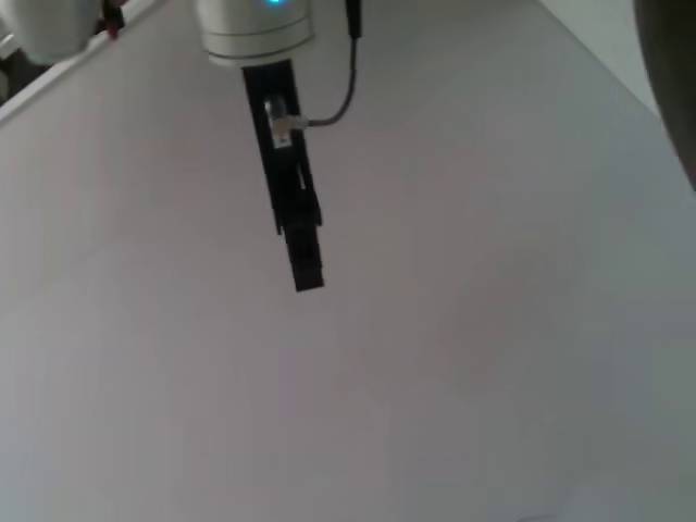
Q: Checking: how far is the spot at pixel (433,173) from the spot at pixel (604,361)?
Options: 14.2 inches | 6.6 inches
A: 6.6 inches
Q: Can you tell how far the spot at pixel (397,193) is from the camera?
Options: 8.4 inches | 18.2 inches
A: 18.2 inches
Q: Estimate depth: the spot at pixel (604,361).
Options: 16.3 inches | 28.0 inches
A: 16.3 inches
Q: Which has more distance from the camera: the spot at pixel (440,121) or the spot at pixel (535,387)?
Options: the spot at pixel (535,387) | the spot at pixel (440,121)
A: the spot at pixel (440,121)
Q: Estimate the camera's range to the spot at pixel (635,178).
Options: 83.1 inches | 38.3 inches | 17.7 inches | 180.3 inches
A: 17.7 inches
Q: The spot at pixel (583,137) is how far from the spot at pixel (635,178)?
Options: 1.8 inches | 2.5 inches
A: 1.8 inches
